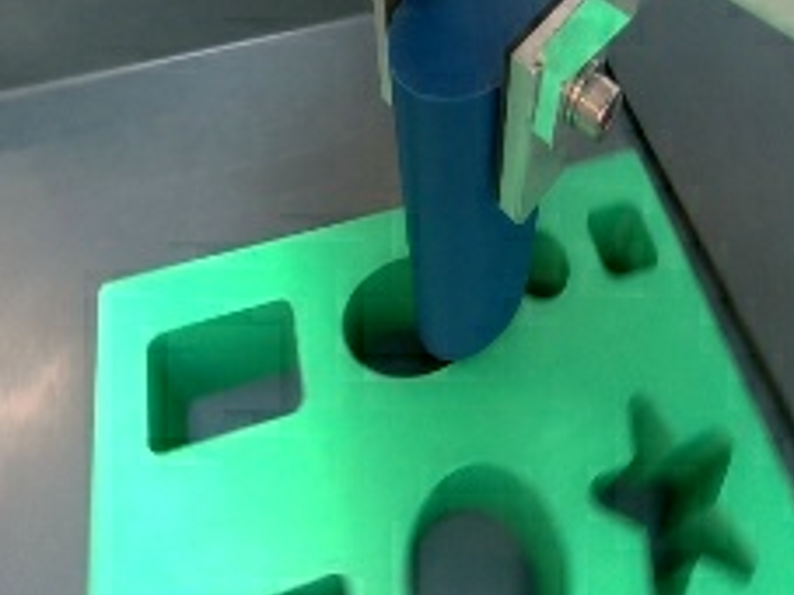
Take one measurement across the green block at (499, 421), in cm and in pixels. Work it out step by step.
True span: about 23.6 cm
Opposite edges: (96, 421), (760, 421)
Apparent span = 760 - 96 = 664 px
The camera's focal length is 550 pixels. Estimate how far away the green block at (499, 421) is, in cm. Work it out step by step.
Depth = focal length * true span / apparent span = 550 * 23.6 / 664 = 19.5 cm
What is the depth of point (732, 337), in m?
0.272
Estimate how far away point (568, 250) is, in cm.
22.6
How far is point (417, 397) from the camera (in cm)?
19.4
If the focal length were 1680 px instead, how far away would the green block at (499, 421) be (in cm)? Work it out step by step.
Depth = focal length * true span / apparent span = 1680 * 23.6 / 664 = 59.7 cm
